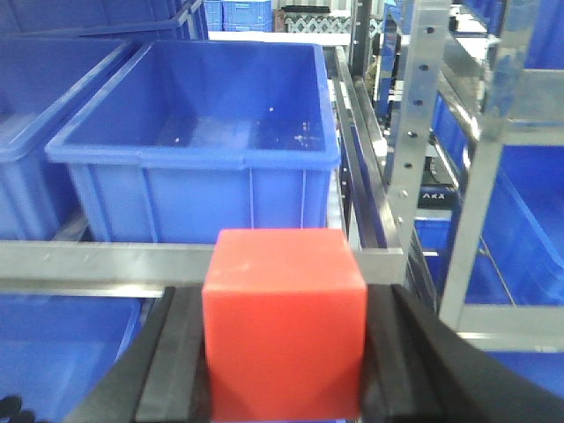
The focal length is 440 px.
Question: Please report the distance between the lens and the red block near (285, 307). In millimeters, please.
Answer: I'd say 88 millimeters.

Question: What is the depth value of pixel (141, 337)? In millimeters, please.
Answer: Looks like 93 millimeters.

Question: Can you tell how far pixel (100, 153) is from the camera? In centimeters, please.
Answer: It's about 52.7 centimeters away.

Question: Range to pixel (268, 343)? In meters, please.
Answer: 0.091 meters, roughly.

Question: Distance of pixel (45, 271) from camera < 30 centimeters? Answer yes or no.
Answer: No.

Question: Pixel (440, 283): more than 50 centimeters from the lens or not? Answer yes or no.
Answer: Yes.

